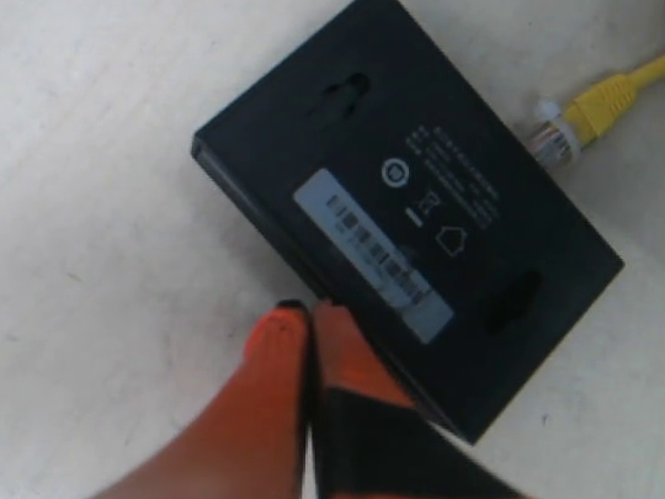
the black network box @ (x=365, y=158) distance to camera: 5 inches
